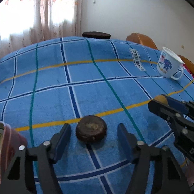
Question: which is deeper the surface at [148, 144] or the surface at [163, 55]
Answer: The surface at [163, 55] is more distant.

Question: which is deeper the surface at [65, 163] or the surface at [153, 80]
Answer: The surface at [153, 80] is more distant.

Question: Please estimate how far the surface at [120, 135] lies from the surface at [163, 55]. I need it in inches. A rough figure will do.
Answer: About 13 inches apart.

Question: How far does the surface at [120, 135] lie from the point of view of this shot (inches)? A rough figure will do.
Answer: About 4 inches.

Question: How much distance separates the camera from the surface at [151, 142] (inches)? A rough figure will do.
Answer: It's about 4 inches away.

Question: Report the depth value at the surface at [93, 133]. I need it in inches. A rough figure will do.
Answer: The surface at [93, 133] sits about 4 inches away.

